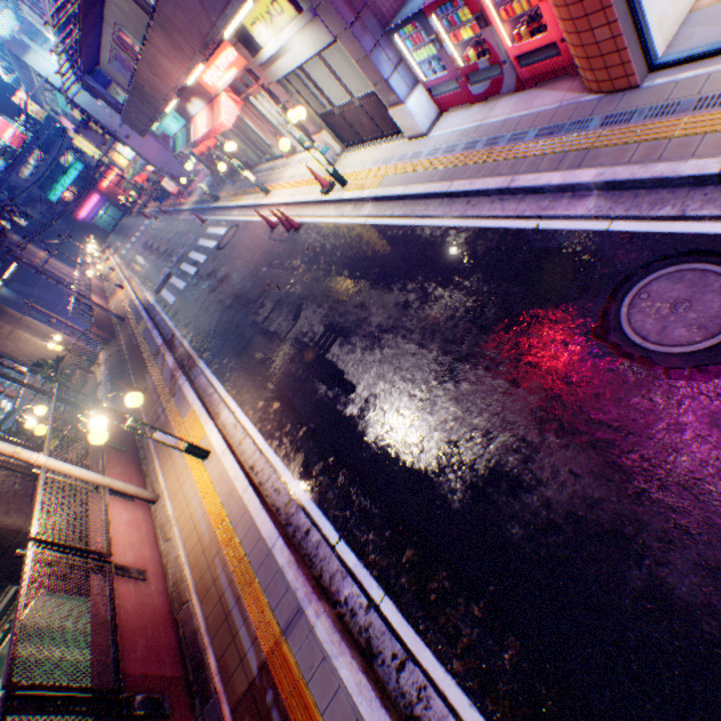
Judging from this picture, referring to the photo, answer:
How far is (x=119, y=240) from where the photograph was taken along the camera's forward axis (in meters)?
54.3

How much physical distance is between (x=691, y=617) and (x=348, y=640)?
3.17 meters

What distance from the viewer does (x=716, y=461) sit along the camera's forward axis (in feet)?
11.3

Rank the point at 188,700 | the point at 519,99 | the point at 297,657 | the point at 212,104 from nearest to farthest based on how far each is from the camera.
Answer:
the point at 297,657
the point at 188,700
the point at 519,99
the point at 212,104

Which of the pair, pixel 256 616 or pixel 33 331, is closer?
pixel 256 616

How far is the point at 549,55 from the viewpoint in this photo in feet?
21.9

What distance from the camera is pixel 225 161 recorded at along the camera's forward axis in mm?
22811

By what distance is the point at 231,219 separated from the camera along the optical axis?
61.9 feet

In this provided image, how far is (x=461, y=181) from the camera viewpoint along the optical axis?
7.49 m

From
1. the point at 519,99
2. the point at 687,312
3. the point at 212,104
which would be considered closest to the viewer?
the point at 687,312

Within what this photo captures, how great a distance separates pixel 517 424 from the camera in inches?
187

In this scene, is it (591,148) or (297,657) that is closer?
(297,657)

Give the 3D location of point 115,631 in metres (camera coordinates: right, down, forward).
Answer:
(-3.12, 3.41, 5.63)

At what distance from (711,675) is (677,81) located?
6.39m

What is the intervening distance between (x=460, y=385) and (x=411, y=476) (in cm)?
131

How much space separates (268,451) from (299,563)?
245 centimetres

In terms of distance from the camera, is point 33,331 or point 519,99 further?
point 33,331

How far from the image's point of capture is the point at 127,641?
5813 mm

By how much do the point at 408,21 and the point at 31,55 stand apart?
104 ft

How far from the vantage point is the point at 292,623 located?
524 centimetres

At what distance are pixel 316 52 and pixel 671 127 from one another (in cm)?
728

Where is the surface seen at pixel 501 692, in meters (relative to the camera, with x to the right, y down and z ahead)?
(1.17, 2.74, 3.70)

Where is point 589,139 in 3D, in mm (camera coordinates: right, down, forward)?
(3233, -3138, 5842)
